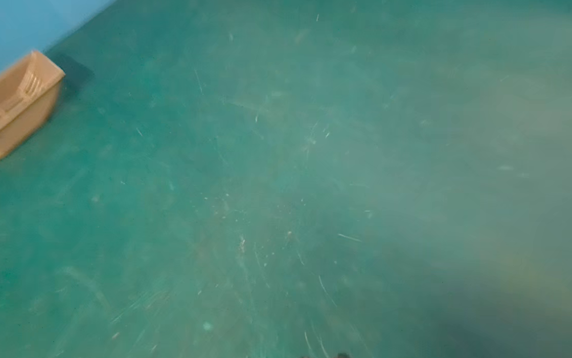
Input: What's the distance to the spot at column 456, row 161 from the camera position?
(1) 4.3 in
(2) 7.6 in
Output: (2) 7.6 in
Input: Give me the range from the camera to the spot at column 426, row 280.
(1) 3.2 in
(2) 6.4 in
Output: (2) 6.4 in
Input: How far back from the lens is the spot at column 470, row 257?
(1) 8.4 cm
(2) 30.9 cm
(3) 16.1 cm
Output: (3) 16.1 cm
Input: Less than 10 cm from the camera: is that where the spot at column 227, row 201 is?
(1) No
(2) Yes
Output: (1) No
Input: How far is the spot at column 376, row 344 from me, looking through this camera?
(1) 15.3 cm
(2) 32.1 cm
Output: (1) 15.3 cm
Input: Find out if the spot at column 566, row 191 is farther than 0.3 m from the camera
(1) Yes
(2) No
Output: (2) No
